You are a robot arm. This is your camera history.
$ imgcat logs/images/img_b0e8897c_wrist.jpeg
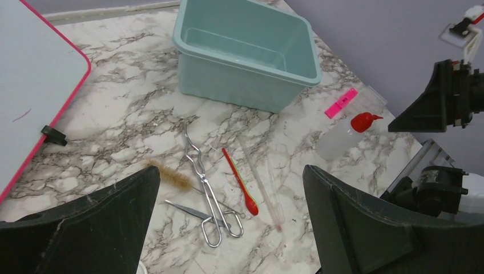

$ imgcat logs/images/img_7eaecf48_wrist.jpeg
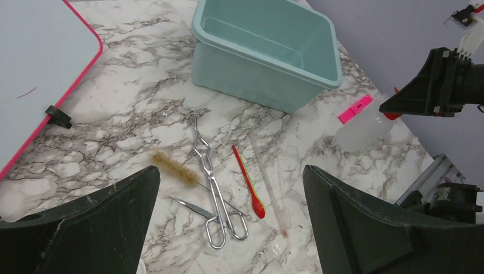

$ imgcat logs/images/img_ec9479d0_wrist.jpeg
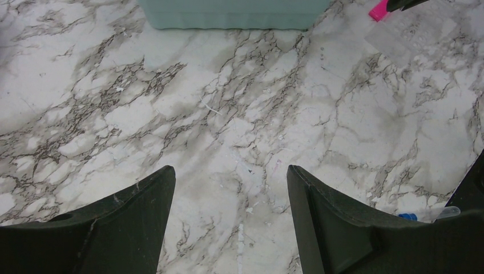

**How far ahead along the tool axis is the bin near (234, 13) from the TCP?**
260 mm in the pointing direction.

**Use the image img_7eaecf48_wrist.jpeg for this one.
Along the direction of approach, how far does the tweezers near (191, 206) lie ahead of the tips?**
93 mm more.

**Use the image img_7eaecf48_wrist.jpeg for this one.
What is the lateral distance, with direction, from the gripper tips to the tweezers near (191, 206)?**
77 mm to the left, more or less.

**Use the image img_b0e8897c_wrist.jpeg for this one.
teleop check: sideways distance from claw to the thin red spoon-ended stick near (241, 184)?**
My estimate is 2 mm to the right.

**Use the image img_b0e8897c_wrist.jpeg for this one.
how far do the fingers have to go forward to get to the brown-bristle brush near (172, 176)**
Around 146 mm forward.

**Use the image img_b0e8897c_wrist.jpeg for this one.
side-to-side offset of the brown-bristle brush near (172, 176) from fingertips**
I'd say 116 mm to the left.

